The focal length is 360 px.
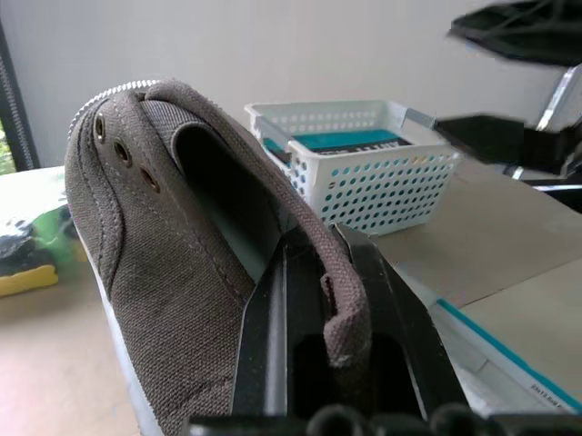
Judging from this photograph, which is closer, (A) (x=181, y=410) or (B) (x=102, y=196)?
(A) (x=181, y=410)

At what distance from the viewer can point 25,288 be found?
0.34 m

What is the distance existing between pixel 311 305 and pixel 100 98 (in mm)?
97

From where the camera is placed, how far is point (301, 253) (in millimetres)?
78

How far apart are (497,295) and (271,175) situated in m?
0.42

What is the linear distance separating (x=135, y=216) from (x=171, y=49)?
0.59 meters

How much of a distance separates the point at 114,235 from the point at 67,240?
11.36 inches

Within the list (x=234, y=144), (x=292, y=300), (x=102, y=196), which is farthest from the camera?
(x=102, y=196)

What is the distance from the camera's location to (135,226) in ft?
0.34

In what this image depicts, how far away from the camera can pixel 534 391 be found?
0.932ft

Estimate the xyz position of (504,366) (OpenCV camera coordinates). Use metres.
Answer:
(0.182, 0.126, 0.300)

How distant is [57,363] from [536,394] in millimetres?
382

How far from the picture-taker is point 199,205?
3.75 inches

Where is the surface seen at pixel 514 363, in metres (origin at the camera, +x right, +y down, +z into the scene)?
(0.188, 0.122, 0.296)

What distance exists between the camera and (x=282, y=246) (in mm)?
83

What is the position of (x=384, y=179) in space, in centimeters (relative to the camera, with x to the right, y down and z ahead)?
(10.9, -4.6, 41.6)

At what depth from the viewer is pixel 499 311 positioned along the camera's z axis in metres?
0.39

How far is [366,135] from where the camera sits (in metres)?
0.56

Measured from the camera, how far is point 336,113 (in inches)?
21.24

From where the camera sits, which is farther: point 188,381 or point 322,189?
point 322,189

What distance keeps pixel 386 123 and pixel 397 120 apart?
2.6 centimetres

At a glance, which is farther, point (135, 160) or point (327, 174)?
point (327, 174)

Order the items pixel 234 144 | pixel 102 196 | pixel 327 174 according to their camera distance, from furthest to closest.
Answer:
1. pixel 327 174
2. pixel 102 196
3. pixel 234 144
